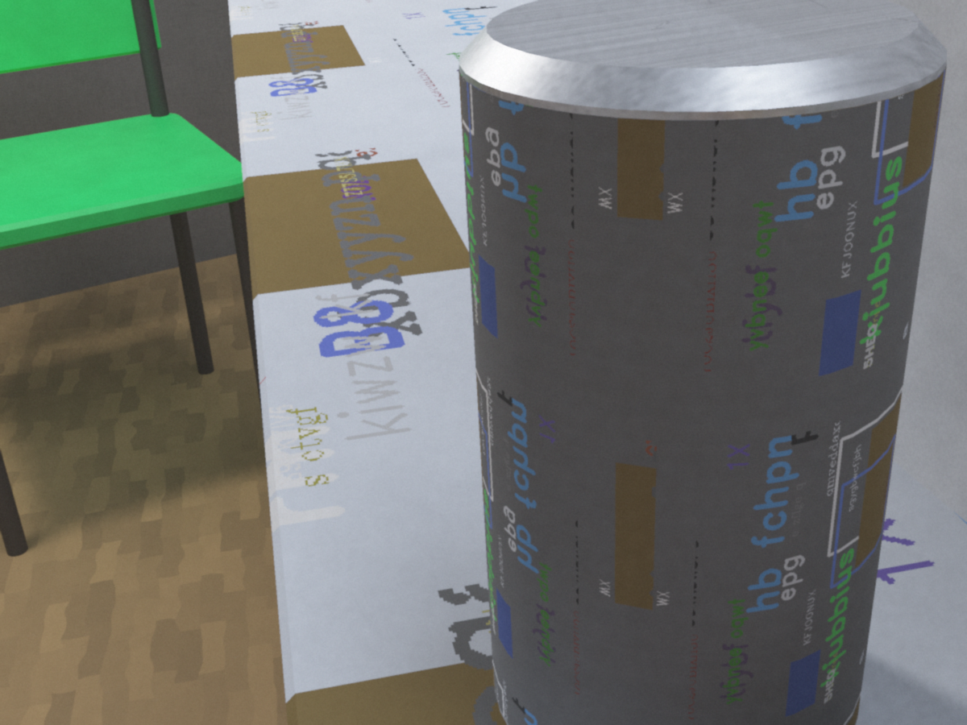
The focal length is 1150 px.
Q: pixel (462, 359) further from lens than pixel (871, 409)
A: yes
Q: Is the gap between the camera and the can at (691, 345) smaller than 10 inches?
A: yes
Q: Let me know the depth of pixel (47, 105).
A: 87.5 inches
